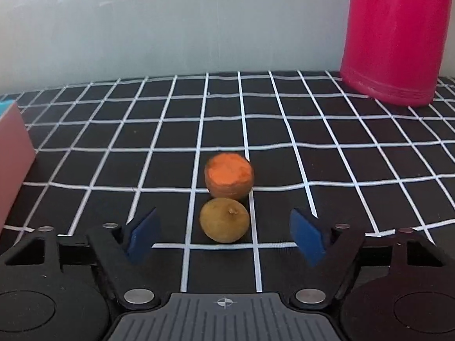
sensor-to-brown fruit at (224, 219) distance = 15.0 centimeters
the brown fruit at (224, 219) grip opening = 2.7 centimeters
